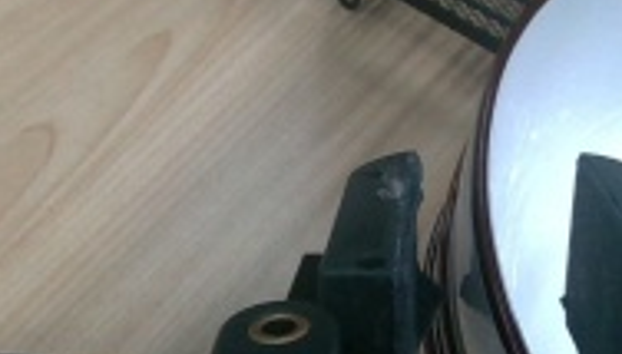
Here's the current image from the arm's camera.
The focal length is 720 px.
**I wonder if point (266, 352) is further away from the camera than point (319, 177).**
No

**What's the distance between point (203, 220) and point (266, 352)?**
14.8 cm

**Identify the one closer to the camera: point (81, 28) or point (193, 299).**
Point (193, 299)

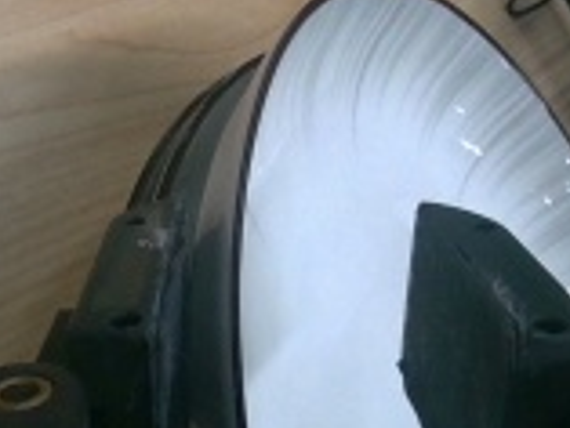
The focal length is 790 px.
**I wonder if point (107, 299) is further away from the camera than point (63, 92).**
No

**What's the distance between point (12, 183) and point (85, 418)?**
9.6 cm

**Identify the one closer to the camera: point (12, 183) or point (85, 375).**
Point (85, 375)

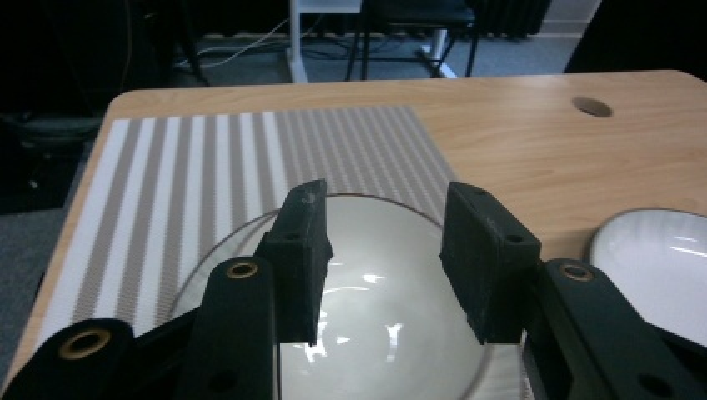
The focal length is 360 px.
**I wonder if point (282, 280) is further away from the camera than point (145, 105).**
No

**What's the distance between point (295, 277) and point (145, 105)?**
36.7 cm

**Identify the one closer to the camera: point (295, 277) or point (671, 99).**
Point (295, 277)

